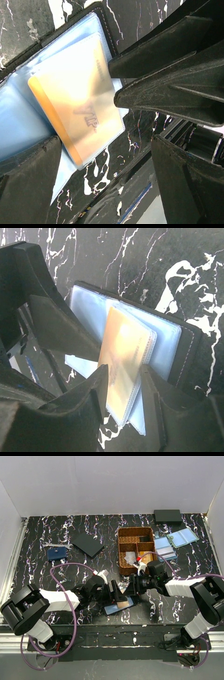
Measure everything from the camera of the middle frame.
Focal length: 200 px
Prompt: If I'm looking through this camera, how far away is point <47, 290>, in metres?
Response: 0.179 metres

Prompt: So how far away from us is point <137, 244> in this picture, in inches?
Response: 6.3 inches

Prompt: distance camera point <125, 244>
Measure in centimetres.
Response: 16.9 centimetres

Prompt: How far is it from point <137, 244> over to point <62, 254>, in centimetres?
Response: 12.8 centimetres

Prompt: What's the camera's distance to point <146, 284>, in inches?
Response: 6.2 inches

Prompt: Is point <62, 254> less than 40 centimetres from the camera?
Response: Yes

